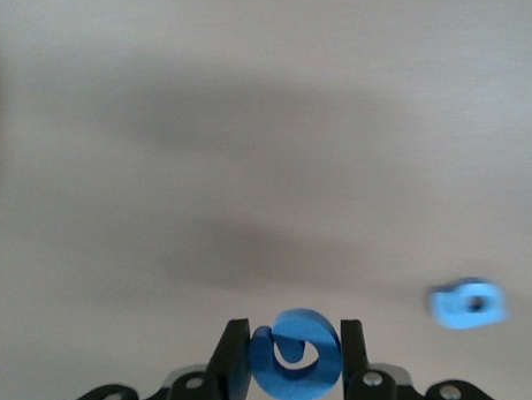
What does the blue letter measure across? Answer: 0.031 m
